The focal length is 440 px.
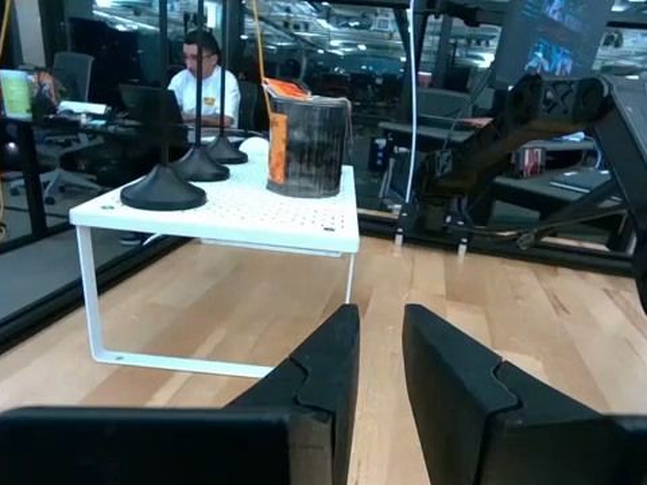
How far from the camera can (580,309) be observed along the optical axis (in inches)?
21.72

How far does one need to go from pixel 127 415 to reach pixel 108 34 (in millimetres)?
3928

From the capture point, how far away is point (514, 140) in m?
0.500

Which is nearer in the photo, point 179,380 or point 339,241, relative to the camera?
point 339,241

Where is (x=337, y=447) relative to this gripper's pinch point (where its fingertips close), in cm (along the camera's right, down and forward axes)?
(-1.2, 0.8, -4.9)

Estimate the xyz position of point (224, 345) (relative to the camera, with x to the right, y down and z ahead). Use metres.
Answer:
(-0.093, 0.097, 0.413)

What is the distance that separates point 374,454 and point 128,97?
8.028 feet

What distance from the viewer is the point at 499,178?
1.030 metres

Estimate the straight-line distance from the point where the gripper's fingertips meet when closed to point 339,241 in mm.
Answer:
218

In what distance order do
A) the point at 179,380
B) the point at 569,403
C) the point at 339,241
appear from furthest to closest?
the point at 179,380 > the point at 339,241 > the point at 569,403

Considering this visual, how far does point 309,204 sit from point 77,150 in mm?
2811

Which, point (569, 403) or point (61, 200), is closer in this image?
point (569, 403)

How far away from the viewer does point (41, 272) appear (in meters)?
2.325

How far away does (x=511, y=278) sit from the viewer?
628 millimetres

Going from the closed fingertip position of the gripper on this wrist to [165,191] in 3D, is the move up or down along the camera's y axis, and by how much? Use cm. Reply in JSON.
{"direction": "up", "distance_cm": 6.1}

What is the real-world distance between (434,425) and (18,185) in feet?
12.832

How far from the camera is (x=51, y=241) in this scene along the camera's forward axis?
272.4 cm

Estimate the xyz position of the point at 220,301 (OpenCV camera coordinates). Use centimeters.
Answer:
(-11.6, 6.6, 49.6)

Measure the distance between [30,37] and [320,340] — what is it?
161.31 inches

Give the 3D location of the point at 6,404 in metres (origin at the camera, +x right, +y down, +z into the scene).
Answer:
(-0.229, 0.118, 0.319)

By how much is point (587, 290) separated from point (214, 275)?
523 millimetres

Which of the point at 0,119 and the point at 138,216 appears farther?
the point at 0,119

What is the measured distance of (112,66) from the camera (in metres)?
3.329

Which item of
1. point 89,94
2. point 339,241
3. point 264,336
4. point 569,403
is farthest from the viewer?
point 89,94

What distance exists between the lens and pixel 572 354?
448 millimetres

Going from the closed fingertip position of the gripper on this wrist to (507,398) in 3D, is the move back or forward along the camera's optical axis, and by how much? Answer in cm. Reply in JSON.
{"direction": "back", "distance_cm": 4.9}

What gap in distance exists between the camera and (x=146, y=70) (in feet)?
11.039
